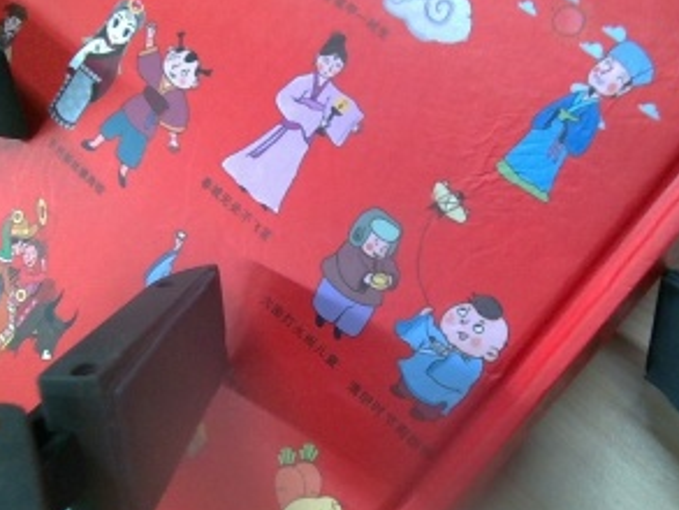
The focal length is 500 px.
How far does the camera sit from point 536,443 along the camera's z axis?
0.368ft

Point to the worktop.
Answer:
[608,457]

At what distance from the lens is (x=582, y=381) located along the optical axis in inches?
4.46

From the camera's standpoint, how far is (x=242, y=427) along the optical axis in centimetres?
9.6

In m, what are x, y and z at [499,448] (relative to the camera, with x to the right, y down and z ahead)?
(0.028, 0.034, 0.085)

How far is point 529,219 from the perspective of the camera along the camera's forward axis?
0.286ft

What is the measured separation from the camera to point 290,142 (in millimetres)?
106

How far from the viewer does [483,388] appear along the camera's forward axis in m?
0.089

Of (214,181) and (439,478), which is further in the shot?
(214,181)

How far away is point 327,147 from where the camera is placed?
0.340 ft

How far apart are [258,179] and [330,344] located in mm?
38

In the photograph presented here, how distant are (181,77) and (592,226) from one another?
9.1 centimetres

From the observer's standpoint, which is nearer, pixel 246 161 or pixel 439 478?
pixel 439 478

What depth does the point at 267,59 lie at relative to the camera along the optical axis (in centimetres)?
10.9

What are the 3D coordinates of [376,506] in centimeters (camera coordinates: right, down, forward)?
(0.7, 4.9, 9.6)

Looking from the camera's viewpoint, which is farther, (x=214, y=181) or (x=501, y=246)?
(x=214, y=181)

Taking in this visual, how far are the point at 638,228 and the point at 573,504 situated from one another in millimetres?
65

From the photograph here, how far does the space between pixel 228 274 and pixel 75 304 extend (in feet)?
0.133
